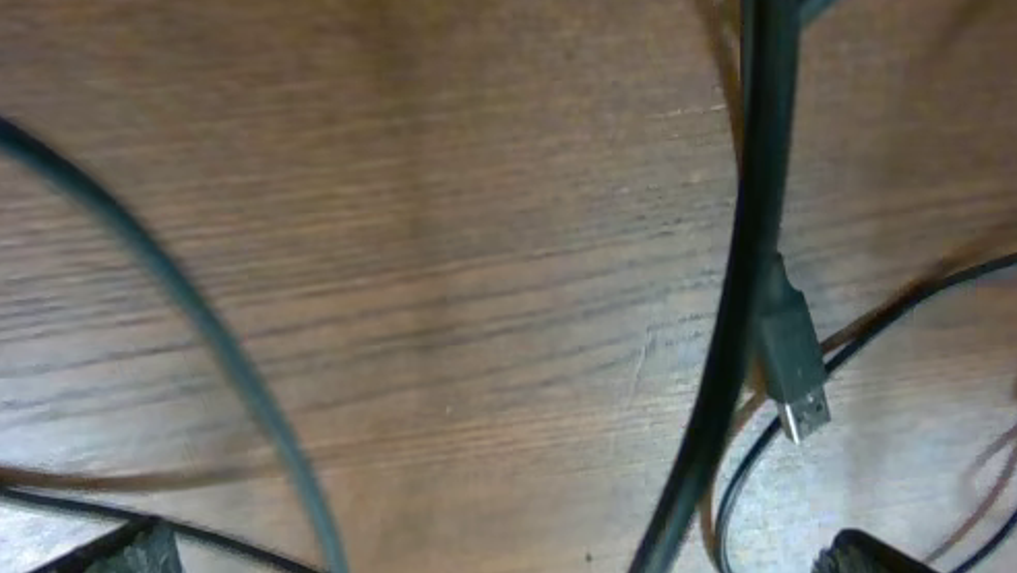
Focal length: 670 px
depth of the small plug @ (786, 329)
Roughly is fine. Its depth is about 0.17 meters.
